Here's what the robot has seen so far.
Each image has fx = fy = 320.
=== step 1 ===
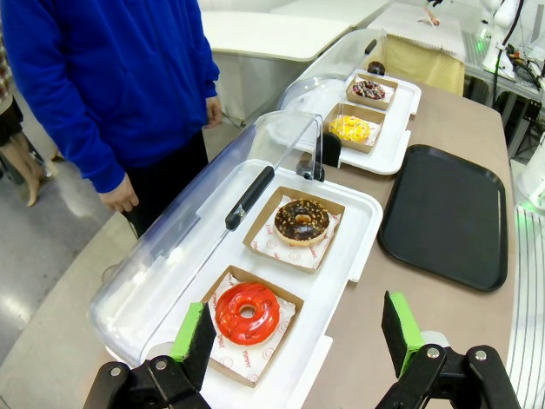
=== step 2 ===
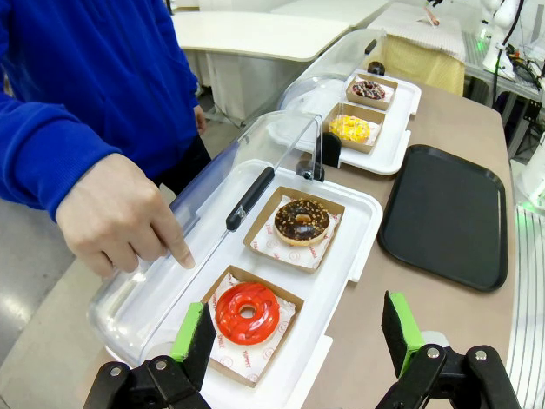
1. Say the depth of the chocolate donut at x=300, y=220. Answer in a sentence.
The depth at the chocolate donut at x=300, y=220 is 20.9 in.
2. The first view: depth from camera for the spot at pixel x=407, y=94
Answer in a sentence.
The spot at pixel x=407, y=94 sits 33.3 in from the camera.
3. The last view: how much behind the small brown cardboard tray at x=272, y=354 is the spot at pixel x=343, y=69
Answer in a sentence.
The depth gap between the small brown cardboard tray at x=272, y=354 and the farther spot at pixel x=343, y=69 is 12.6 in.
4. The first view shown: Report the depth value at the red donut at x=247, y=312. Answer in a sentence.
The image puts the red donut at x=247, y=312 at a depth of 16.9 in.
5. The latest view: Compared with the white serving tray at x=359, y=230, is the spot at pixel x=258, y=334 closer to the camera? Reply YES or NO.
YES.
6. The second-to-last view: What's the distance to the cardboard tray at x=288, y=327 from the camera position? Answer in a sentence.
The cardboard tray at x=288, y=327 is at a depth of 16.5 in.
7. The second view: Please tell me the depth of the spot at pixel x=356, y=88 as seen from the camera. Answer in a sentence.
The distance between the camera and the spot at pixel x=356, y=88 comes out to 32.3 in.
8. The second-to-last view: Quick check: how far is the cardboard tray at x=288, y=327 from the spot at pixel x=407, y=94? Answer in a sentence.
From the cardboard tray at x=288, y=327 to the spot at pixel x=407, y=94 it is 30.0 in.
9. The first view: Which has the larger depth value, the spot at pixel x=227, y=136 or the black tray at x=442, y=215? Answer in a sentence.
Comparing the spot at pixel x=227, y=136 with the black tray at x=442, y=215, the object at greater depth is the spot at pixel x=227, y=136.
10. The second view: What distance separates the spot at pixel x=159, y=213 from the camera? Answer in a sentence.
The estimated depth of the spot at pixel x=159, y=213 from the camera is 9.9 in.
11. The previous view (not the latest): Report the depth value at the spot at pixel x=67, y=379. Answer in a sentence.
The depth at the spot at pixel x=67, y=379 is 44.0 in.
